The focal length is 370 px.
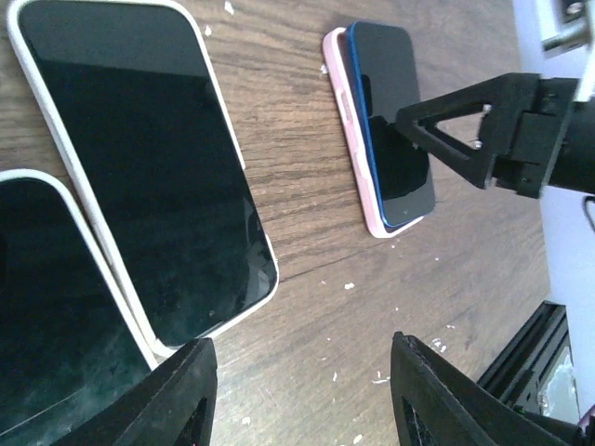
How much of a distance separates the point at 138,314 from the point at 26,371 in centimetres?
3.9

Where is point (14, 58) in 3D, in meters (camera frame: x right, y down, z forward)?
(-0.107, -0.063, 0.135)

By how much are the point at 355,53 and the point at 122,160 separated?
0.580 ft

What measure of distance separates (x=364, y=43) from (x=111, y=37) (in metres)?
0.172

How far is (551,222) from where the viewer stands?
606 millimetres

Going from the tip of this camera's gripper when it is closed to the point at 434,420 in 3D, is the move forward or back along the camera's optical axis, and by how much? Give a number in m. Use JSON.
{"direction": "back", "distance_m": 0.029}

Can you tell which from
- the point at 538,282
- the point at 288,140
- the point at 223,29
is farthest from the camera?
the point at 538,282

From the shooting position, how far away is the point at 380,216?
0.859 feet

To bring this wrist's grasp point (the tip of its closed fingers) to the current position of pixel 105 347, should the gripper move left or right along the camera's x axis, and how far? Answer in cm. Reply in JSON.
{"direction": "left", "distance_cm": 7.5}

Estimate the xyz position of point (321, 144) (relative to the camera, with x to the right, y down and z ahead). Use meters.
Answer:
(0.013, -0.055, 0.244)

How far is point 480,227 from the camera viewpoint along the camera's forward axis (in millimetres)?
410

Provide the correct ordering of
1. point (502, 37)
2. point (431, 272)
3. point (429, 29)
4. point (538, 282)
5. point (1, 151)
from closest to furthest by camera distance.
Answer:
point (1, 151) < point (431, 272) < point (429, 29) < point (502, 37) < point (538, 282)

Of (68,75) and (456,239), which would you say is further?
(456,239)

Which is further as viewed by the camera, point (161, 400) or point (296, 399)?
point (296, 399)

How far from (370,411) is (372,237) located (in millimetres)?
126

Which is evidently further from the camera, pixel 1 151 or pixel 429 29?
pixel 429 29

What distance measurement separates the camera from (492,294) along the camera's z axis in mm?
420

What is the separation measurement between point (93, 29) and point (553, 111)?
0.223 m

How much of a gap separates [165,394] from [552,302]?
0.738 meters

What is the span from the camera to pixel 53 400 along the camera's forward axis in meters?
0.126

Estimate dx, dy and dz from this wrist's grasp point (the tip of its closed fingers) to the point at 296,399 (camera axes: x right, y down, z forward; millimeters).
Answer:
(-4, 68, 120)

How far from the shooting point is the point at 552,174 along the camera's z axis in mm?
219

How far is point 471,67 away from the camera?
427 mm

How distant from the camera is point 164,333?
0.153 metres

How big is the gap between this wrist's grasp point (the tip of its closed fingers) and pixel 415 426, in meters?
0.030

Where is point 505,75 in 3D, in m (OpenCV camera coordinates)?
(0.116, -0.086, 0.205)

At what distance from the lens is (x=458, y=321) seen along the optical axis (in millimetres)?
360
